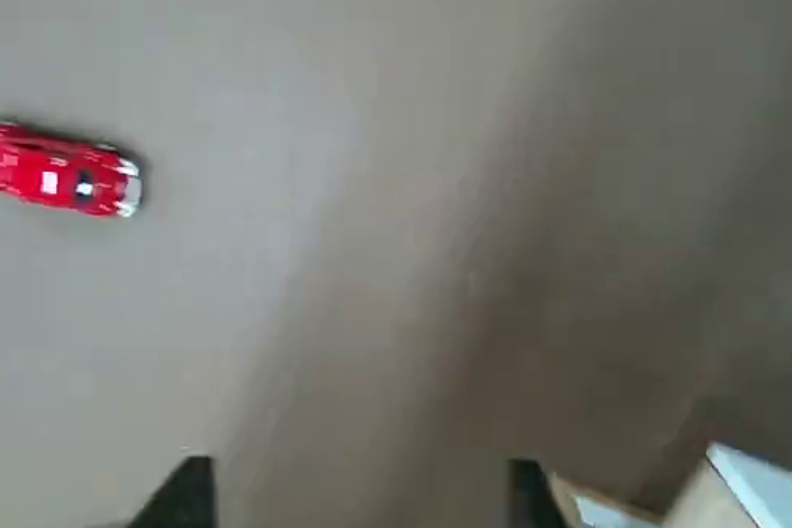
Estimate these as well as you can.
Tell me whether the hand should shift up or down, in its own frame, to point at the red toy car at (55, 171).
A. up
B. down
A
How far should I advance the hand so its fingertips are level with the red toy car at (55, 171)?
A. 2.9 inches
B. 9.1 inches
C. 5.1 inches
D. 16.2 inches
B
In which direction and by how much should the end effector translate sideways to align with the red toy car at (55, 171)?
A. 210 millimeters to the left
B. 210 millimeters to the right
A
